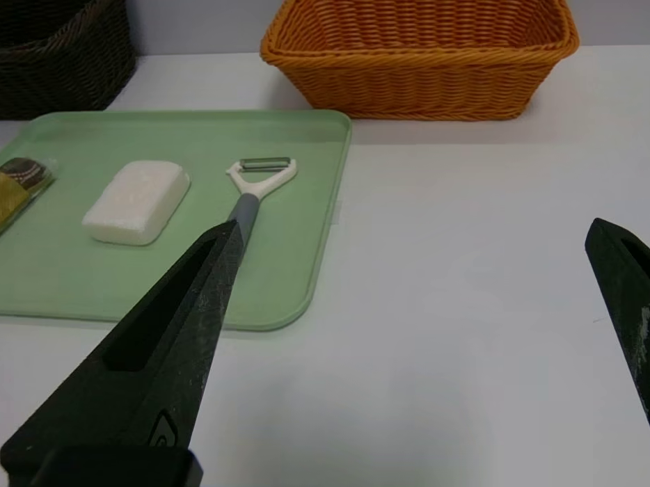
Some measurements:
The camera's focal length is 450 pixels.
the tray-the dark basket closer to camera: tray
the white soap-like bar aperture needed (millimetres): 86
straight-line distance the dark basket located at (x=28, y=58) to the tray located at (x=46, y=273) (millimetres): 239
